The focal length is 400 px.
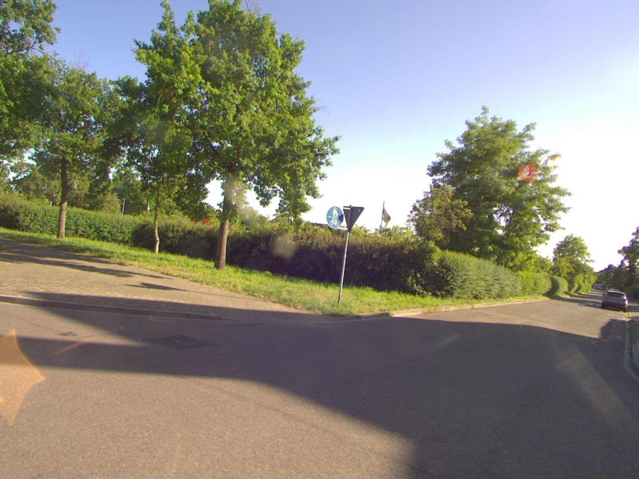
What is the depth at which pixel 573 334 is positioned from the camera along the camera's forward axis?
12.8m

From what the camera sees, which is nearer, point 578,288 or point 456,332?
point 456,332

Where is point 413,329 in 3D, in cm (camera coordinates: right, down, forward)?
(236, 218, 997)

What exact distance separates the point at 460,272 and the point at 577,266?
162 ft

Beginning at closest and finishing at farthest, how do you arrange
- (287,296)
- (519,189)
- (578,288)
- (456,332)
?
(456,332) < (287,296) < (519,189) < (578,288)

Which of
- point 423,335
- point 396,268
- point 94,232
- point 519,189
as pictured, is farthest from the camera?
point 94,232

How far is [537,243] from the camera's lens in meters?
24.9

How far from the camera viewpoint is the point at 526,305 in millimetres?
24230

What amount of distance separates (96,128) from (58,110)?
10.7 ft

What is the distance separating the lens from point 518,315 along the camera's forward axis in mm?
17115

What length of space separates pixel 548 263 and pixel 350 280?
30576 mm

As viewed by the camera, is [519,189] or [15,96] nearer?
[15,96]

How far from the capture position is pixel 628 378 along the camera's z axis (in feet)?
24.3

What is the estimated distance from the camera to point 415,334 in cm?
916

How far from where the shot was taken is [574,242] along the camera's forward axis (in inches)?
2526

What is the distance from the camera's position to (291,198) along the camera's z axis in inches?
509

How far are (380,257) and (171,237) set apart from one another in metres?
16.2

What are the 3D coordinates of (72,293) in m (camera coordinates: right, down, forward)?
(-5.15, 1.08, 8.55)

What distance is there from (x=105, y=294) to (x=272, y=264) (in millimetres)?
13202

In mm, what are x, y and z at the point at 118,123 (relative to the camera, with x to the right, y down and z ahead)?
(-6519, -3618, 13429)

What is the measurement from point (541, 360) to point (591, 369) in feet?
3.09

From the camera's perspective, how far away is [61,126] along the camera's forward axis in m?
21.8

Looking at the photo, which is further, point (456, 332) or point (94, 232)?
point (94, 232)
